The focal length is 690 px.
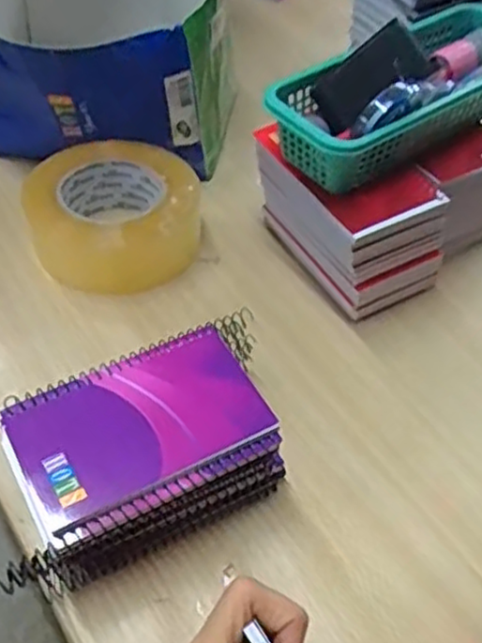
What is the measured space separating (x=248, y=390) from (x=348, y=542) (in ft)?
0.380

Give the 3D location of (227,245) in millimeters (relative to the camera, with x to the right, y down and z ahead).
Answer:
(-11, -64, 583)

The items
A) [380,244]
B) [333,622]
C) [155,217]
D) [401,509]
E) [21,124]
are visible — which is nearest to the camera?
[333,622]

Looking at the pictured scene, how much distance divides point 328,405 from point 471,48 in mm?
296

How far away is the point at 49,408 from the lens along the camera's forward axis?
381 mm

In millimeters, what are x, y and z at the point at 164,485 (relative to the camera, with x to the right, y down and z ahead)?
(-39, 85, 352)

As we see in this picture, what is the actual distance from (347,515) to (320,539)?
0.024 m

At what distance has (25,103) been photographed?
0.596m

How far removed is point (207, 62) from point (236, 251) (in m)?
0.161

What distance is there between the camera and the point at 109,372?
39.3cm

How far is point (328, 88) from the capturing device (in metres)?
0.494

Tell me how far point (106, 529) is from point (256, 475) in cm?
9.9

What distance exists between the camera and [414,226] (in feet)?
1.582

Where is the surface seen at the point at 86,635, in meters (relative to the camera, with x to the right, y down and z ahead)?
(-0.085, 0.172, 0.371)

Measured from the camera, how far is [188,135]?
1.972 feet

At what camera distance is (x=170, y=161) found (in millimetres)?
567

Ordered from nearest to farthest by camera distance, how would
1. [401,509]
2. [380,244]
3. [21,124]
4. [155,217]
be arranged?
[401,509] < [380,244] < [155,217] < [21,124]

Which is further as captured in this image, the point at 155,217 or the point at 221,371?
the point at 155,217

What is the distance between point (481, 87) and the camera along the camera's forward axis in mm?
486

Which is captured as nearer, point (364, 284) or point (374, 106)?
point (374, 106)

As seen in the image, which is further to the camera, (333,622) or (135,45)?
(135,45)

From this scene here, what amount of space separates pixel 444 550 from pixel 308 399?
13.4 cm

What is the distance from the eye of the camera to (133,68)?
21.56 inches
